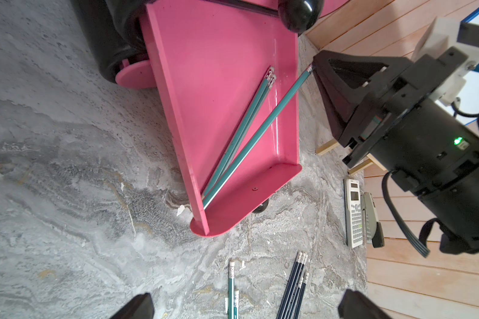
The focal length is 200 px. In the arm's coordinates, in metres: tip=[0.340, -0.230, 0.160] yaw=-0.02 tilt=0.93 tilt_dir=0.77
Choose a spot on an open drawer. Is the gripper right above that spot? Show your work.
Open drawer: at (213, 62)
Spot straight below the gripper: (145, 256)
Gap right in the image ~ 0.025 m
Gap up in the image ~ 0.168 m
Image right, in the arm's axes = (cos(yaw), sin(yaw)) = (cos(-0.02), sin(-0.02)) = (1.000, -0.020)
Image up, in the arm's axes = (-sin(yaw), cos(yaw)) = (0.020, 1.000)
Move = gap right * image right + gap up * image up = 0.025 * (1.000, -0.020) + 0.168 * (0.020, 1.000) = (0.028, 0.168) m
Target = tip + move = (0.340, -0.230) + (0.028, 0.168) = (0.368, -0.062) m
Distance to move = sqrt(0.028**2 + 0.168**2) = 0.170 m
Lined up (within 0.02 m)? 0.170 >= 0.02, so no
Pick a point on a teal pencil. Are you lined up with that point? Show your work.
Teal pencil: at (257, 134)
Spot straight below the gripper: (145, 256)
Gap right in the image ~ 0.073 m
Gap up in the image ~ 0.112 m
Image right, in the arm's axes = (cos(yaw), sin(yaw)) = (cos(-0.02), sin(-0.02)) = (1.000, -0.020)
Image up, in the arm's axes = (-sin(yaw), cos(yaw)) = (0.020, 1.000)
Move = gap right * image right + gap up * image up = 0.073 * (1.000, -0.020) + 0.112 * (0.020, 1.000) = (0.075, 0.111) m
Target = tip + move = (0.340, -0.230) + (0.075, 0.111) = (0.415, -0.119) m
Distance to move = sqrt(0.075**2 + 0.111**2) = 0.134 m
Lined up (within 0.02 m)? 0.134 >= 0.02, so no
